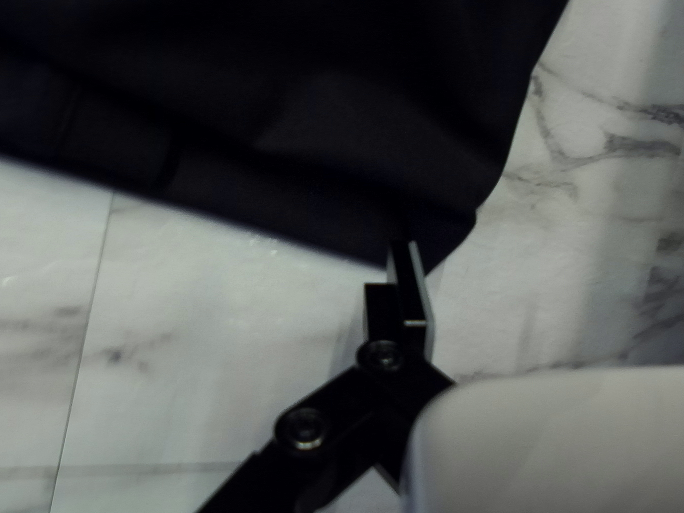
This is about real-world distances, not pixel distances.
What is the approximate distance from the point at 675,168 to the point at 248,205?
10.71 inches

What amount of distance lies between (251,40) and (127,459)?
152 millimetres

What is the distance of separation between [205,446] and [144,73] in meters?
0.137

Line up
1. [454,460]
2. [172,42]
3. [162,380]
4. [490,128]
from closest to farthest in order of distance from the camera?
1. [454,460]
2. [172,42]
3. [162,380]
4. [490,128]

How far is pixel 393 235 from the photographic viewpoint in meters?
0.221

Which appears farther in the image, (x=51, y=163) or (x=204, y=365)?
(x=204, y=365)

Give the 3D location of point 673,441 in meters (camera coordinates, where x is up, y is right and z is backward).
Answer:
(-0.024, 0.043, -0.069)

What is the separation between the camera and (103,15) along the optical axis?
144mm

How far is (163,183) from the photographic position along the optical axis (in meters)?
0.177

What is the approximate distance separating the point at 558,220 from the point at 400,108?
13.0cm

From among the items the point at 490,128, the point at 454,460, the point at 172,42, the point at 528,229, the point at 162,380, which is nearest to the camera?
the point at 454,460

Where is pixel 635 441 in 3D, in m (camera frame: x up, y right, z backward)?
(-0.024, 0.039, -0.069)

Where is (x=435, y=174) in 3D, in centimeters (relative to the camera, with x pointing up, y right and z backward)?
(3.2, 3.7, -20.8)

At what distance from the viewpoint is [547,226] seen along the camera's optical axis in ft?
0.906

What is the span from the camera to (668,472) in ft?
0.214

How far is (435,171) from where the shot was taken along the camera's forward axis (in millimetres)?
208

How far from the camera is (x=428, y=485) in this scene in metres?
0.068

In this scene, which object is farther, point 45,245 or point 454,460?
point 45,245

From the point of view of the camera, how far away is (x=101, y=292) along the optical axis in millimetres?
178

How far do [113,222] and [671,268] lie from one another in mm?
327

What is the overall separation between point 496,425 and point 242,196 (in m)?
0.138

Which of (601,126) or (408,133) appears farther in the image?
(601,126)

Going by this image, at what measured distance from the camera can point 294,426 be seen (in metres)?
0.096
